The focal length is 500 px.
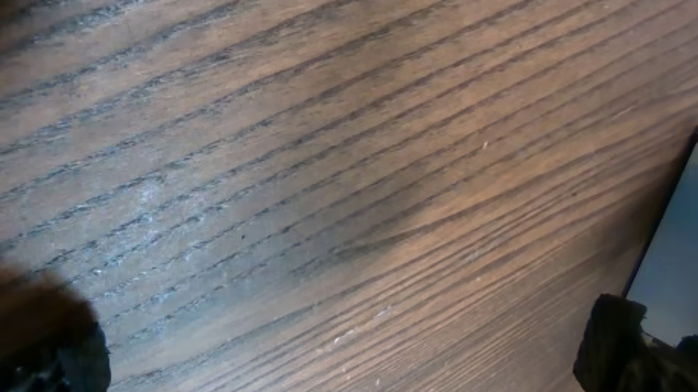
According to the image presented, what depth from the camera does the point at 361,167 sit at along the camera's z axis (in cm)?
11.6

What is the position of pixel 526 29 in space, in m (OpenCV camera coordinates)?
(0.044, -0.042, 0.124)

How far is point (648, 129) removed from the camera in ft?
0.624

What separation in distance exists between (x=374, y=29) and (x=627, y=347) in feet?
0.255

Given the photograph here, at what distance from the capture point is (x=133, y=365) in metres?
0.108

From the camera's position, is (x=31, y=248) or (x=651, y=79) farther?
(x=651, y=79)

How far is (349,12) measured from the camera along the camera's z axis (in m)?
0.093

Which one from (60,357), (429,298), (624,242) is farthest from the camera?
(624,242)

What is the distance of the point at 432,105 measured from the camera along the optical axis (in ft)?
0.390

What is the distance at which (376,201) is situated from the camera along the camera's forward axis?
12.5 centimetres

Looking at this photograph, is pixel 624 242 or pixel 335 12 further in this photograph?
pixel 624 242

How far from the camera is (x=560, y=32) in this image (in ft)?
0.434

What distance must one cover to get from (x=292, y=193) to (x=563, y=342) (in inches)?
8.13

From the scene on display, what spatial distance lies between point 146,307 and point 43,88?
50 mm

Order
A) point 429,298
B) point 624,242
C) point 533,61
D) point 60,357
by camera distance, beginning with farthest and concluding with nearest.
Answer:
1. point 624,242
2. point 429,298
3. point 533,61
4. point 60,357

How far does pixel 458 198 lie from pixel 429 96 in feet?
0.124

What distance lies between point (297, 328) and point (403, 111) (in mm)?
64

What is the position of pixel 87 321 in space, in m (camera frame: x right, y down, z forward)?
(-0.051, 0.025, 0.095)

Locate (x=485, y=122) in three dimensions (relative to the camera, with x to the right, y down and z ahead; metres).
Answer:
(0.036, -0.020, 0.133)

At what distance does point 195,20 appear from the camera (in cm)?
7.8

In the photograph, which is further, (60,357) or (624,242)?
(624,242)

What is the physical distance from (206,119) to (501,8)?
0.242 ft

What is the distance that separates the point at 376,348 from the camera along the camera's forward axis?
160mm
